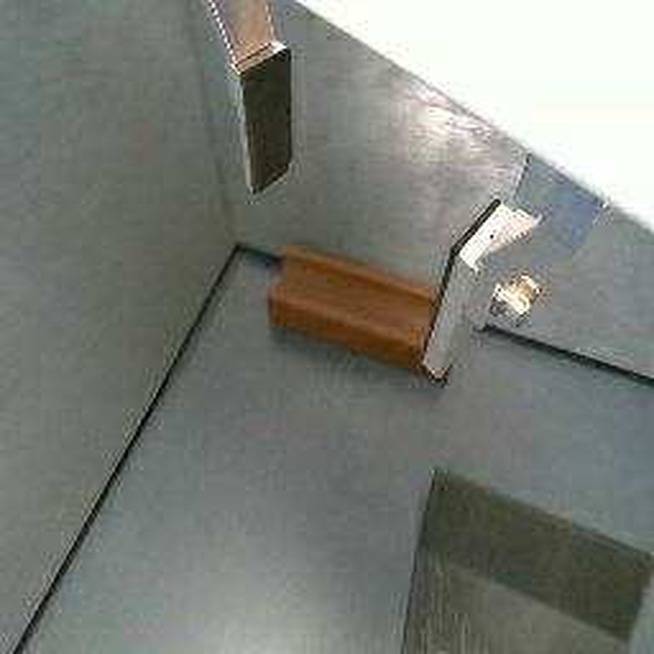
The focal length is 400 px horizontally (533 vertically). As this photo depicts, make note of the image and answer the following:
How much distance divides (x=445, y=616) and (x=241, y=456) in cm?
15.2

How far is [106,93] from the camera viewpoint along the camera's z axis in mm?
303

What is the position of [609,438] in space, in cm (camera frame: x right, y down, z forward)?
(21.1, 5.9, 28.7)

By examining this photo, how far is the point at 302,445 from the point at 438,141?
0.211 m

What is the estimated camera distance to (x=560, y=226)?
0.292ft

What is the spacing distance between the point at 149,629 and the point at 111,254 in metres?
0.191

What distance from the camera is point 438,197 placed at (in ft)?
1.073

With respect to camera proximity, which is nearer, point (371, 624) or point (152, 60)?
point (371, 624)

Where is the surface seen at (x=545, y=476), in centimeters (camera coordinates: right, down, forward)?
(15.7, 7.6, 27.5)

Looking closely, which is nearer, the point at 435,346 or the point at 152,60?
the point at 435,346

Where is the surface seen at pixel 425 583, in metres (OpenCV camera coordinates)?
(0.064, 0.115, 0.239)

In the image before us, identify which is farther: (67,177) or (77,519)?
(67,177)

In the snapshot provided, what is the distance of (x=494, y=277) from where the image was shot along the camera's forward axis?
10.3cm

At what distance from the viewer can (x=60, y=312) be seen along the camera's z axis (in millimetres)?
263

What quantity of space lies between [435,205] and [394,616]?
9.06 inches

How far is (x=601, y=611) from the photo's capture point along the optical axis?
0.734 feet

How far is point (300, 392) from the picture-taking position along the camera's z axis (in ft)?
1.017

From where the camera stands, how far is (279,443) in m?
0.290

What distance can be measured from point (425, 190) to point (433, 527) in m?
0.197

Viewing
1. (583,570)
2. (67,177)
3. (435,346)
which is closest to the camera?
(435,346)

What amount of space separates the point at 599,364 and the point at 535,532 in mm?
150

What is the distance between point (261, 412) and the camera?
11.89 inches

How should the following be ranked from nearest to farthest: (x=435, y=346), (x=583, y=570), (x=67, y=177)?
(x=435, y=346)
(x=583, y=570)
(x=67, y=177)
